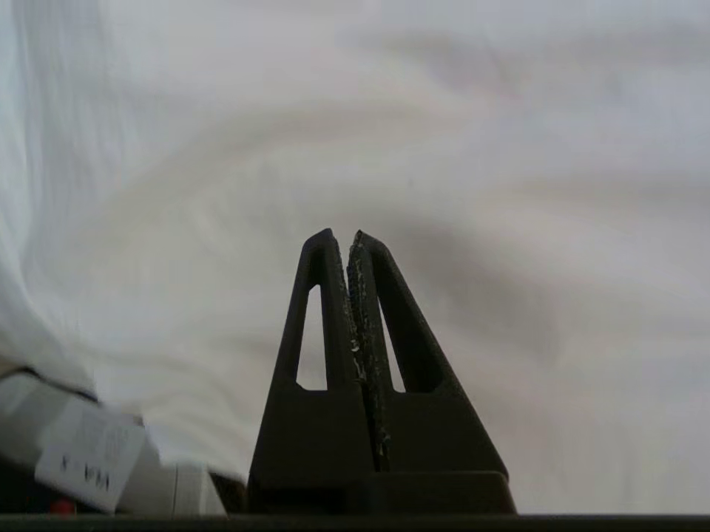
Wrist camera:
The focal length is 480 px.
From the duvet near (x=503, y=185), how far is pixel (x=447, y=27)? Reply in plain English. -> Pixel (x=447, y=27) lies at a distance from the duvet near (x=503, y=185) of about 5.5cm.
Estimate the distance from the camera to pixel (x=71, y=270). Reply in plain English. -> The picture puts pixel (x=71, y=270) at a depth of 21.0cm.
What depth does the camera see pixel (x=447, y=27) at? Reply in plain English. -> The camera sees pixel (x=447, y=27) at a depth of 15.9cm.
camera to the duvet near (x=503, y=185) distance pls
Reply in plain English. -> The scene depth at the duvet near (x=503, y=185) is 16.4cm.
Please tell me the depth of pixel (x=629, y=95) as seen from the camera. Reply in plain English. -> Looking through the camera, pixel (x=629, y=95) is about 15.7cm away.
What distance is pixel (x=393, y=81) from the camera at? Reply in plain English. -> The distance from the camera to pixel (x=393, y=81) is 16.3cm.
